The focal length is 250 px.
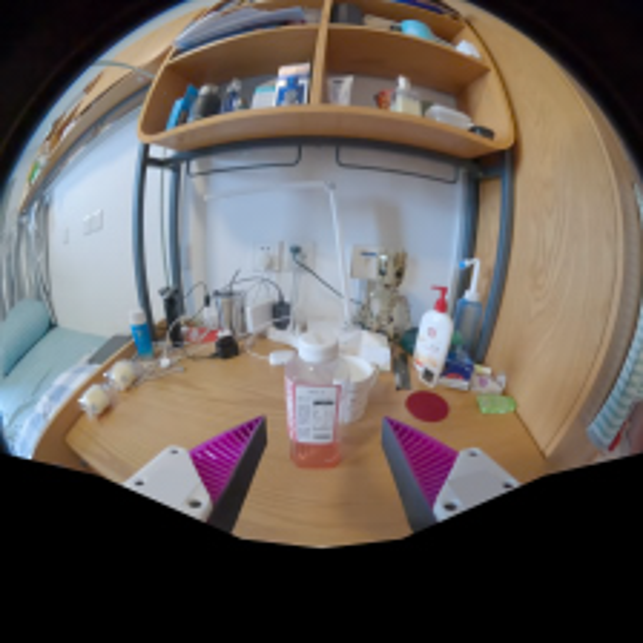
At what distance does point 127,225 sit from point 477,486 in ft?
3.41

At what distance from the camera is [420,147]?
428 mm

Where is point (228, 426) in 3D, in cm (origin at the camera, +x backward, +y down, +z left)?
(-35.9, 17.0, 15.1)

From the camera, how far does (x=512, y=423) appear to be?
341 millimetres

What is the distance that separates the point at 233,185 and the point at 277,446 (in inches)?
25.33

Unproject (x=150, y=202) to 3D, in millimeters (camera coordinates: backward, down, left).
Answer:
(-605, -386, 561)

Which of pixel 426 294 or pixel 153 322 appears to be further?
pixel 426 294

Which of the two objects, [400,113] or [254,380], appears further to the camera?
[254,380]

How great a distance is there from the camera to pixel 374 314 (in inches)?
23.46

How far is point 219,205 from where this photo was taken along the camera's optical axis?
0.62 metres

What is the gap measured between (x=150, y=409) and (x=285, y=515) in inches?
12.36

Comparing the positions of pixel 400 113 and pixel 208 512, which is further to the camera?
pixel 400 113

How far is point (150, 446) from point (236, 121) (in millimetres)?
576

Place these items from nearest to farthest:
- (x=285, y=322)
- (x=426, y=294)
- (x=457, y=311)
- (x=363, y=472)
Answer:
1. (x=363, y=472)
2. (x=457, y=311)
3. (x=285, y=322)
4. (x=426, y=294)

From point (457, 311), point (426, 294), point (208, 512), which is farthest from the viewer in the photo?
point (426, 294)

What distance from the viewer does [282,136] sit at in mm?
437

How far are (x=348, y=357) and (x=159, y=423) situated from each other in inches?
13.88

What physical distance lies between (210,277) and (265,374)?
38.0 cm

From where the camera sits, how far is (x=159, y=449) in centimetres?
28.5

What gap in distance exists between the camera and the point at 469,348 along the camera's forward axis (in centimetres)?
55.0

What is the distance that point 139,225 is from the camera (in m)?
0.45

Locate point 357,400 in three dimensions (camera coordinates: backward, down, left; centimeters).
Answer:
(-36.6, 12.1, -5.3)

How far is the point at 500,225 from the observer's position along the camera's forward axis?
41.1cm
